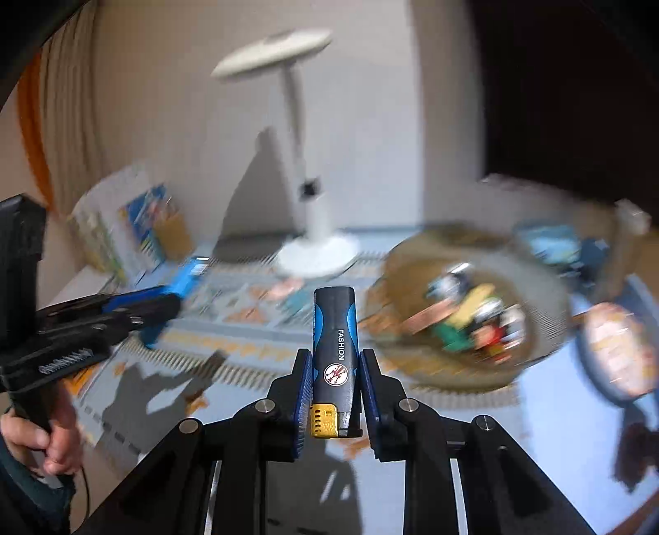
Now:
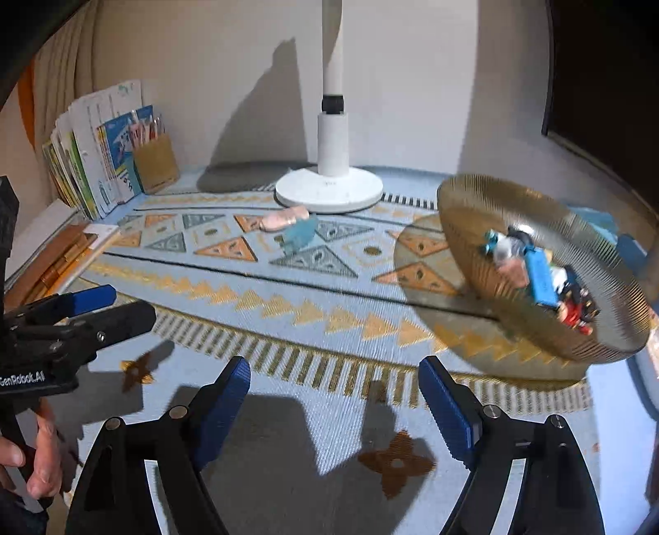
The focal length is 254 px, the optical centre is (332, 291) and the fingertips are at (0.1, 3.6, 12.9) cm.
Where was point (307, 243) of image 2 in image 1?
[303, 306]
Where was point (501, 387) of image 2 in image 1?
[433, 392]
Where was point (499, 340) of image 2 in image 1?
[432, 360]
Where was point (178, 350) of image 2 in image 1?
[223, 385]
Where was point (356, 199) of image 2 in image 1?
[336, 265]
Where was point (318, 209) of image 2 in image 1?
[310, 276]
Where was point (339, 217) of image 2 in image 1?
[325, 280]
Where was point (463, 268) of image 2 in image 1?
[402, 313]
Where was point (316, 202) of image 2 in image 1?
[308, 270]
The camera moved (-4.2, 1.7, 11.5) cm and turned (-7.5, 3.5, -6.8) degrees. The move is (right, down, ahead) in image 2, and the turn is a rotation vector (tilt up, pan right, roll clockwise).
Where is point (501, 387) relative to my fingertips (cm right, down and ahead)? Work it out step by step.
In image 1: (433, 392)
Lens distortion: too large to triangulate
Depth by eye ≈ 14.5 cm
Right of the camera ≈ 12.3 cm
Down from the camera ≈ 6.9 cm
Offset = (right, down, depth) − fingertips = (12.3, 6.9, 14.5) − (0.1, 3.6, 12.9) = (12.2, 3.3, 1.6) cm
Is that point where the fingertips would close? no
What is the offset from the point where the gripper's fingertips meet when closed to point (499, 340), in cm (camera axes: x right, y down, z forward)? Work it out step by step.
In image 1: (432, 360)
Lens distortion: too large to triangulate
Depth by eye ≈ 17.4 cm
Right of the camera ≈ 13.8 cm
Down from the camera ≈ 4.0 cm
Offset = (right, down, depth) − fingertips = (13.8, 4.0, 17.4) − (0.1, 3.6, 12.9) = (13.7, 0.4, 4.5) cm
Is that point where the fingertips would close? no
